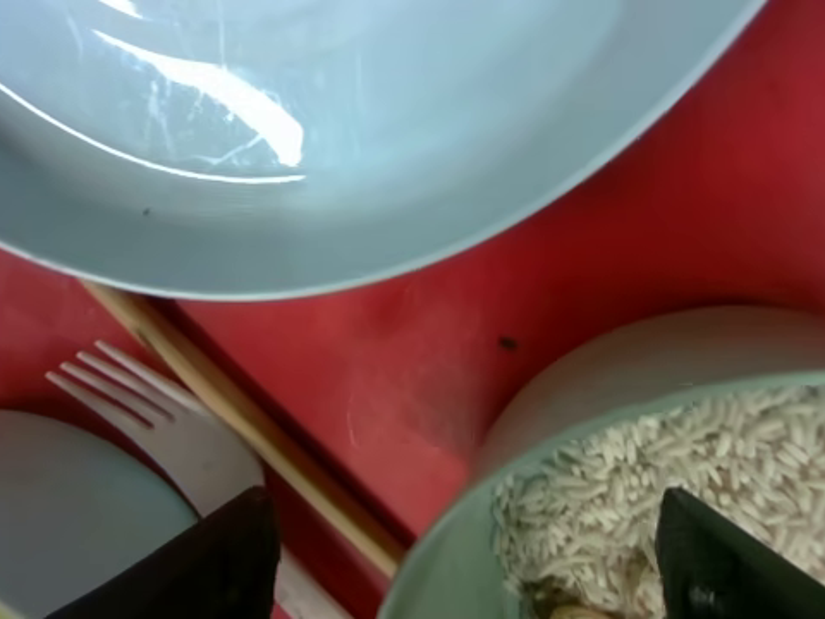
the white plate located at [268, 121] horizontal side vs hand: Left.
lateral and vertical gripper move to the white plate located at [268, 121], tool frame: 34mm left and 61mm up.
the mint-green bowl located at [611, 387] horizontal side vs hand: Right.
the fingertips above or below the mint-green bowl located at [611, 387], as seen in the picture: Below.
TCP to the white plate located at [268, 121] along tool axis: 29mm.
